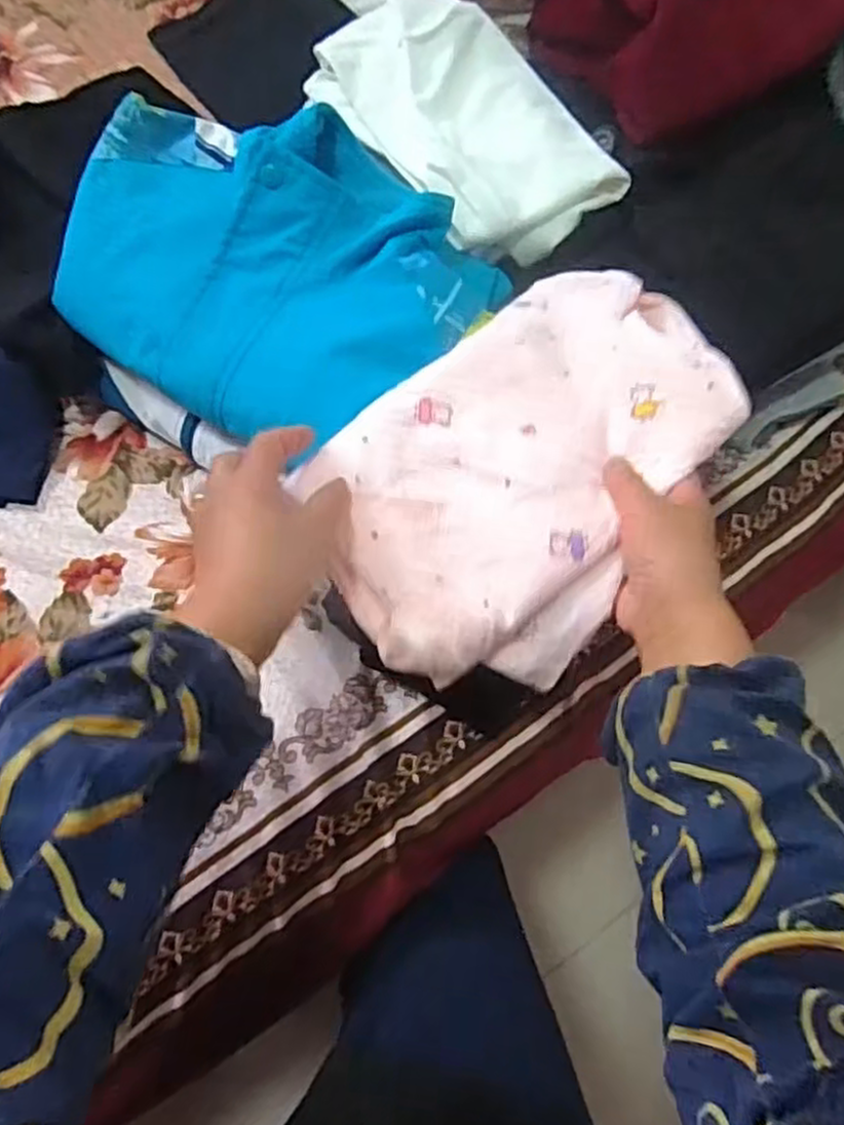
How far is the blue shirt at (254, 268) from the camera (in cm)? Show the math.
Edges: (121, 101), (447, 350)
True span ≈ 29.3 cm
Span in pixels = sqrt((447 - 121)^2 + (350 - 101)^2) = 410 px
Focal length ≈ 760 px
Depth = focal length * true span / span in pixels = 760 * 29.3 / 410 = 54.3 cm
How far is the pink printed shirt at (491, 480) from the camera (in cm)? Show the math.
Edges: (366, 637), (697, 329)
True span ≈ 28.3 cm
Span in pixels = sqrt((697 - 366)^2 + (637 - 329)^2) = 452 px
Depth = focal length * true span / span in pixels = 760 * 28.3 / 452 = 47.6 cm
